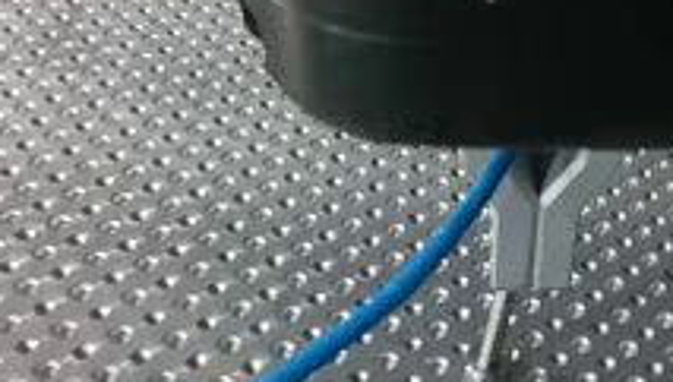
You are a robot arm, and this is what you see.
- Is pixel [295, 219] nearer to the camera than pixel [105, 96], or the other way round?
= pixel [295, 219]
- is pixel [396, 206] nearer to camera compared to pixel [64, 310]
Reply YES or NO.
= NO
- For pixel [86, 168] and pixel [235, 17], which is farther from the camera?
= pixel [235, 17]
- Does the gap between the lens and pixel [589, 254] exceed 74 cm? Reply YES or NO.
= NO
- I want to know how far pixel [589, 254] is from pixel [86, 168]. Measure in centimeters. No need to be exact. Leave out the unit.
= 23
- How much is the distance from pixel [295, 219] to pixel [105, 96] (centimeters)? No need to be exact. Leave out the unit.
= 13
